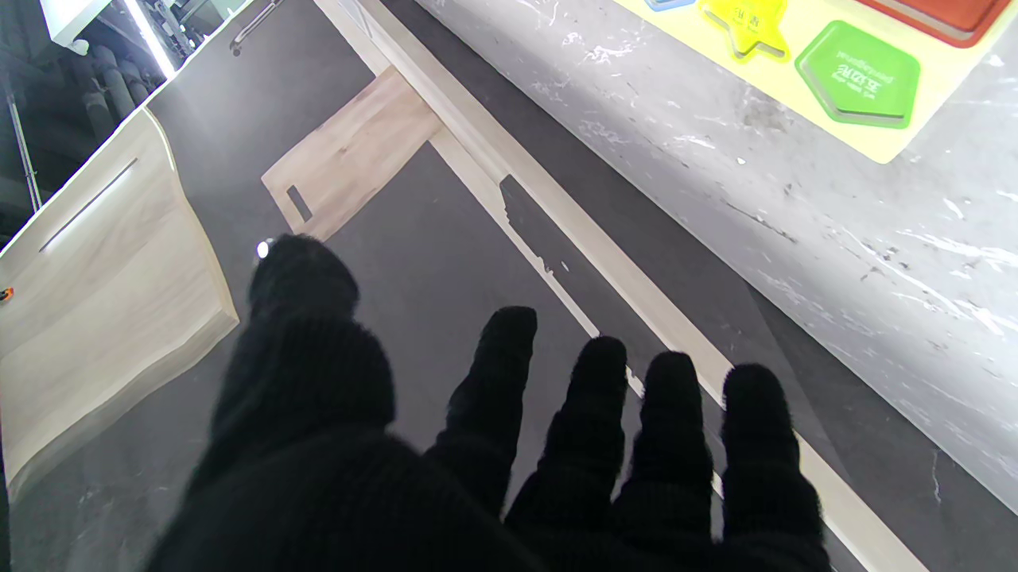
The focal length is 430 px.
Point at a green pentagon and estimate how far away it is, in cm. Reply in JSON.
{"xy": [859, 75], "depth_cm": 16.5}
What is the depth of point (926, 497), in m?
0.37
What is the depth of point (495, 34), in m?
0.53
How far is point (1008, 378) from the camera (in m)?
0.23
